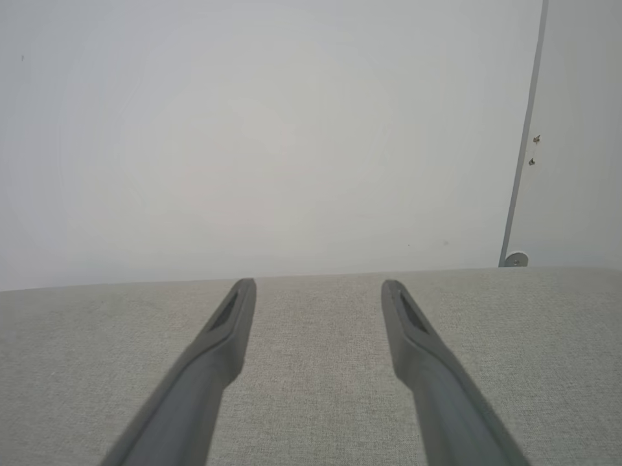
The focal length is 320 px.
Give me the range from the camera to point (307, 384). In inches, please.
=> 10.2 inches, roughly.
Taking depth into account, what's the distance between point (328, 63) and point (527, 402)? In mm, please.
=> I'd say 442 millimeters.
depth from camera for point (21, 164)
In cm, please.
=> Its depth is about 51.7 centimeters.
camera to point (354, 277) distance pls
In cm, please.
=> 41.5 centimeters or so.
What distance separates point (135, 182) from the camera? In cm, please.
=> Around 52.6 centimeters.
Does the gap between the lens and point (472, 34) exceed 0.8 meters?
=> no
